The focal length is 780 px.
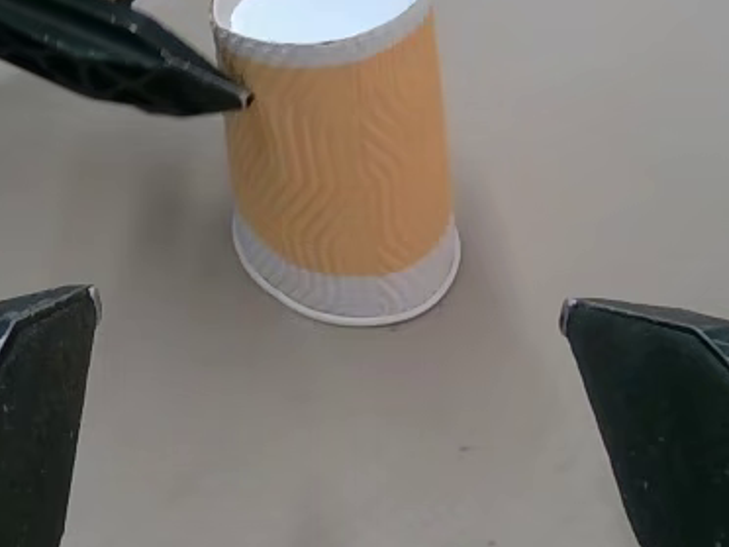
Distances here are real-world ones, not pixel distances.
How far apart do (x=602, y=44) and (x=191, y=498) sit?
0.228 m

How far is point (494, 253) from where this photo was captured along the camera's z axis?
232 mm

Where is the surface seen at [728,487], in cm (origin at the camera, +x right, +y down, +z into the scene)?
(3.3, 2.0, 7.5)

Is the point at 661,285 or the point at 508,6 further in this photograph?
the point at 508,6

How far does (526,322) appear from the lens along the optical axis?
21.4 cm

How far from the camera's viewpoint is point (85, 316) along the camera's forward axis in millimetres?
95

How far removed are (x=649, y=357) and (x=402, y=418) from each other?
114 millimetres

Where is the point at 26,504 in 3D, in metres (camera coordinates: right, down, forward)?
(-0.032, 0.022, 0.071)

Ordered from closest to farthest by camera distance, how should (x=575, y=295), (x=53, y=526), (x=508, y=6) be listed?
(x=53, y=526) < (x=575, y=295) < (x=508, y=6)

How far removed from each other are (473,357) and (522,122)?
0.102 metres

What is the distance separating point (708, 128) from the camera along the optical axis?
265 millimetres

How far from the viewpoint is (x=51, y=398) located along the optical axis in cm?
8.0

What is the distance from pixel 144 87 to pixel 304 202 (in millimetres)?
47

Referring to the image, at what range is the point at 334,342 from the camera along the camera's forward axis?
0.697ft

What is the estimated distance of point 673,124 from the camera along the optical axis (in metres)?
0.267

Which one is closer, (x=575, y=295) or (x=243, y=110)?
(x=243, y=110)

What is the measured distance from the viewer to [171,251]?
239 millimetres

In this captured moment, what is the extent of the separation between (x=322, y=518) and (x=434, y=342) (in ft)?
0.191

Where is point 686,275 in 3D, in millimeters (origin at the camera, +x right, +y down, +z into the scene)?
(88, 0, 222)

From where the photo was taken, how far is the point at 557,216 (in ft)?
0.790

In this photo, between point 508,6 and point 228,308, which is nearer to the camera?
point 228,308

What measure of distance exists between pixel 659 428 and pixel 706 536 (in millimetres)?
12

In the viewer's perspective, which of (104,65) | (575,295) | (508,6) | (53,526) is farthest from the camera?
(508,6)
